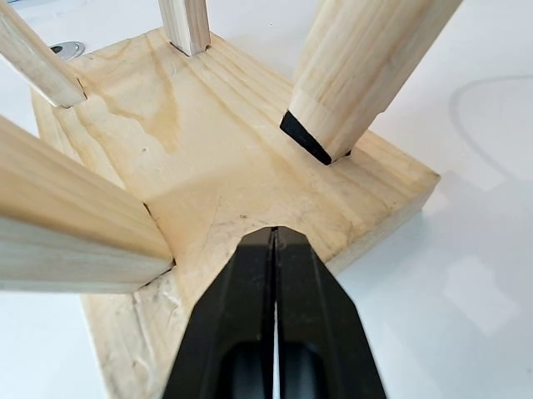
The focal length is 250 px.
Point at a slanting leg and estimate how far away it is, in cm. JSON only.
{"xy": [365, 45], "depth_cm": 9.5}
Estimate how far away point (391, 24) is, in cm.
8.8
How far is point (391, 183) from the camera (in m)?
0.12
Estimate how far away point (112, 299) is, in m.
0.10
